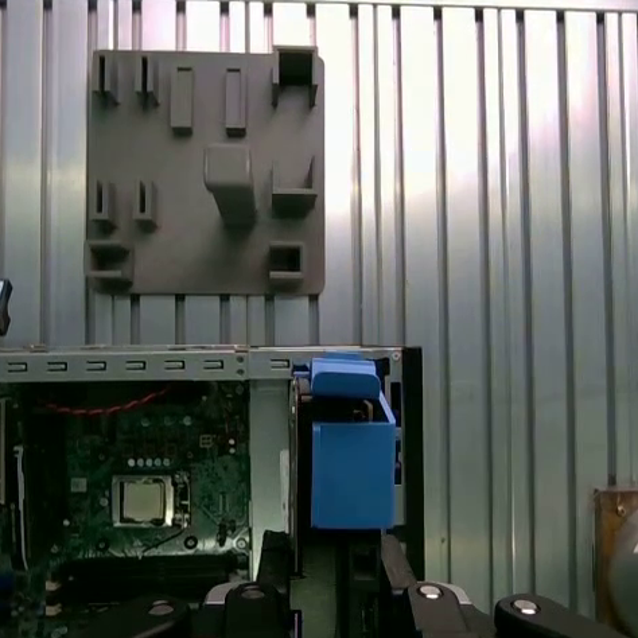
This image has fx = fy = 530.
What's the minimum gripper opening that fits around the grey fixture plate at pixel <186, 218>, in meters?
Approximately 0.206 m
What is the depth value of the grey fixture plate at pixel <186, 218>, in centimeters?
Approximately 46.8 cm
